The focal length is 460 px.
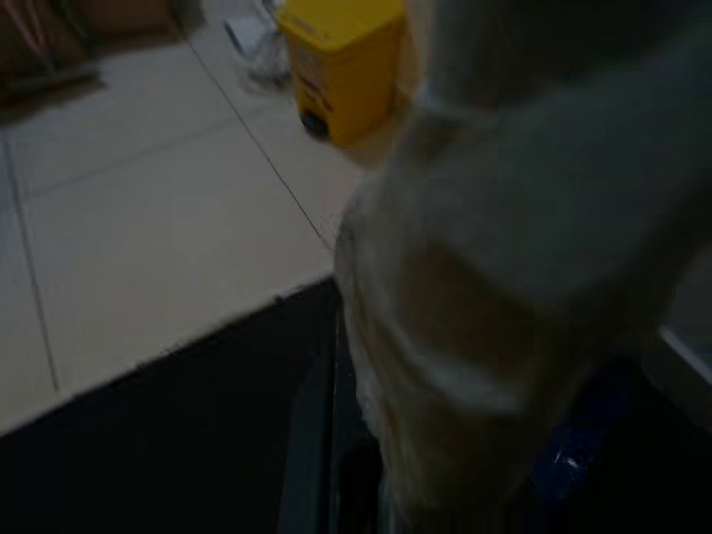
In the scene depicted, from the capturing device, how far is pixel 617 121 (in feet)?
0.160

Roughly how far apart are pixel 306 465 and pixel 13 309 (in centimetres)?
99.1

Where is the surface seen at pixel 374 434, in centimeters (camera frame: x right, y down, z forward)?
(0.3, 2.6, 6.8)

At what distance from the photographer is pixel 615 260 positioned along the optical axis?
5.3 cm

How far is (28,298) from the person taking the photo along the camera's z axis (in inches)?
32.90

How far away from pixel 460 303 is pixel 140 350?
837mm

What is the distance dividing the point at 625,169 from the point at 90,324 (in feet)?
3.035

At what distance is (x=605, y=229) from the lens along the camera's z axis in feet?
0.215

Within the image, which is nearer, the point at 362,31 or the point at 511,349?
the point at 511,349

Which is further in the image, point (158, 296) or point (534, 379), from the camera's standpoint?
point (158, 296)

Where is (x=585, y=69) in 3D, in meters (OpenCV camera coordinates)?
(0.025, -0.021, 0.048)

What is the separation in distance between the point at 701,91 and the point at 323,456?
63mm

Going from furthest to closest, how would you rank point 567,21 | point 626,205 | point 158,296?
1. point 158,296
2. point 626,205
3. point 567,21

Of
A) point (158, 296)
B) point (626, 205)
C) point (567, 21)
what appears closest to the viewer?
point (567, 21)

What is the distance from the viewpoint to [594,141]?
1.96 inches

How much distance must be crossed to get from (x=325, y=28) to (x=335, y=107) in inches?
5.90

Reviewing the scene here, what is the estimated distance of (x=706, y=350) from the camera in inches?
24.81

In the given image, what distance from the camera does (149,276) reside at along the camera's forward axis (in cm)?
85.9

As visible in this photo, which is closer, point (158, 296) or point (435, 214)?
point (435, 214)

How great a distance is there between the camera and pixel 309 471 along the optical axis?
0.060m

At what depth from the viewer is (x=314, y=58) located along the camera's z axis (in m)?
0.874

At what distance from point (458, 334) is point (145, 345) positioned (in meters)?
0.836

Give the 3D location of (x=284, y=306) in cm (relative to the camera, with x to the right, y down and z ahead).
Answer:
(-13.3, 7.6, 82.3)
